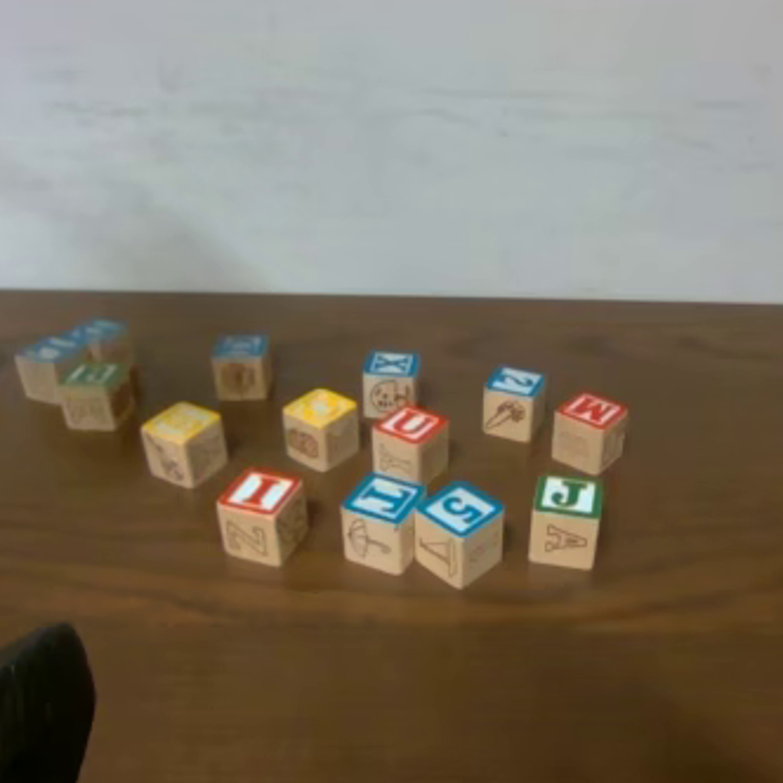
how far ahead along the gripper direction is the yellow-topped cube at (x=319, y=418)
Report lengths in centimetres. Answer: 28.9
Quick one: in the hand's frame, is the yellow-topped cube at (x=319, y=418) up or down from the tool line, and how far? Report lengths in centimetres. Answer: down 10.0
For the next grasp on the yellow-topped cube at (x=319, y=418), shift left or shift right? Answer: left
